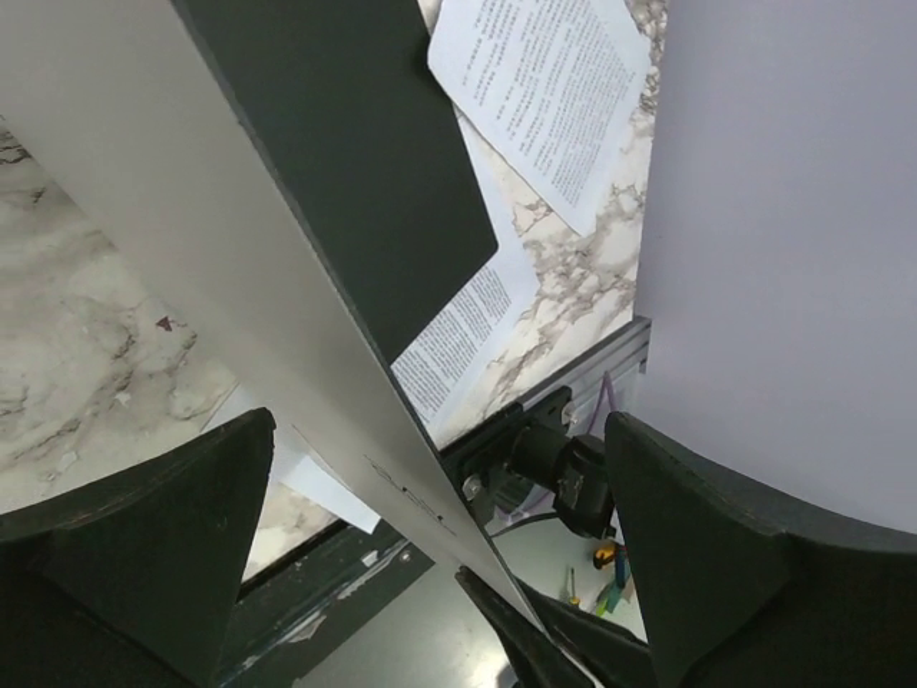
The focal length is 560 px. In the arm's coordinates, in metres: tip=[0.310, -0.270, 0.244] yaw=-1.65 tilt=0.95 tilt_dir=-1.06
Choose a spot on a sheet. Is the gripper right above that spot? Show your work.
Sheet: pixel (546, 75)
Where the gripper would land: (118, 275)
Gap right in the image ≈ 0.370 m
Gap up in the image ≈ 0.107 m
Image right, in the arm's axes = (cos(yaw), sin(yaw)) = (cos(-1.65), sin(-1.65)) = (-0.079, -0.997)
Image up, in the arm's axes = (-sin(yaw), cos(yaw)) = (0.997, -0.079)
Move = gap right * image right + gap up * image up = 0.370 * (-0.079, -0.997) + 0.107 * (0.997, -0.079) = (0.077, -0.377) m
Target = tip + move = (0.310, -0.270) + (0.077, -0.377) = (0.387, -0.647) m
Distance to move = sqrt(0.077^2 + (-0.377)^2) = 0.385 m
Lined up (within 0.02 m)? 0.385 >= 0.02, so no
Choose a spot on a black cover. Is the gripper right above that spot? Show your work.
Black cover: pixel (333, 89)
Where the gripper would land: (118, 275)
Gap right in the image ≈ 0.140 m
Gap up in the image ≈ 0.089 m
Image right, in the arm's axes = (cos(yaw), sin(yaw)) = (cos(-1.65), sin(-1.65)) = (-0.079, -0.997)
Image up, in the arm's axes = (-sin(yaw), cos(yaw)) = (0.997, -0.079)
Move = gap right * image right + gap up * image up = 0.140 * (-0.079, -0.997) + 0.089 * (0.997, -0.079) = (0.078, -0.147) m
Target = tip + move = (0.310, -0.270) + (0.078, -0.147) = (0.388, -0.417) m
Distance to move = sqrt(0.078^2 + (-0.147)^2) = 0.166 m
Lined up (within 0.02 m)? 0.166 >= 0.02, so no
